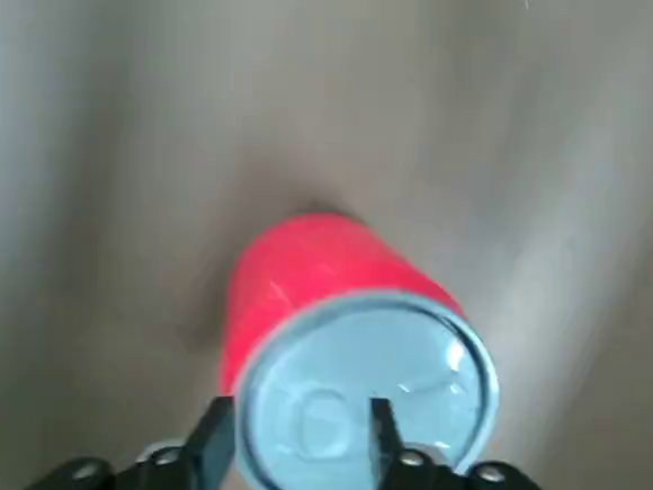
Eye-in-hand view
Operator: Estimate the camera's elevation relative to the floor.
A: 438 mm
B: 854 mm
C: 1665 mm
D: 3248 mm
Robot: A
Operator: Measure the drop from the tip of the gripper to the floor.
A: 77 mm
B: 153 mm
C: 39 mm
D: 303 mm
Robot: D
